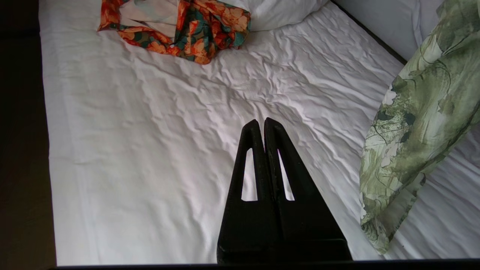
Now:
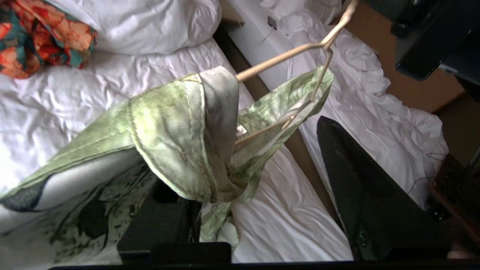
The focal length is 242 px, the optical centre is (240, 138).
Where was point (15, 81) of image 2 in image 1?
[202, 66]
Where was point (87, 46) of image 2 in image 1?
[245, 26]
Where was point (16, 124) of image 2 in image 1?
[217, 98]
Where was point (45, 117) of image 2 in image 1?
[230, 91]
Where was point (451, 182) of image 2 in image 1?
out of view
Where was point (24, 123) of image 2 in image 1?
[221, 96]
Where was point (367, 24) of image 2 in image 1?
out of view
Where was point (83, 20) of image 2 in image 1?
[236, 5]
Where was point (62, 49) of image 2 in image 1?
[227, 34]
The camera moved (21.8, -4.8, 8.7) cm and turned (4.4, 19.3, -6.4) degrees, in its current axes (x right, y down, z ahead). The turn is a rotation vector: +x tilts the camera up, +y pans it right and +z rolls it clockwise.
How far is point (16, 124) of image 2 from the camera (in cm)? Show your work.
Match in image 1: (217, 98)
Lens distortion: small
Without the rotation = (217, 98) rotated by (-4.4, -19.3, 6.4) degrees = (134, 107)
Shift in x = 134 - 16 = 118 px
Pixels from centre = 134 - 240 = -106 px
Depth = (focal length * move right - pixels from centre * move ahead) / shift = (242 * 21.8 - (-106) * 8.7) / 118 = (5275.6 - (-922.2)) / 118 = 6197.8 / 118 = 52.5 cm
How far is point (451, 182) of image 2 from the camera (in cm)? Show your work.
Match in image 1: out of view, so can't triangulate
Estimated depth ~ 106.9 cm
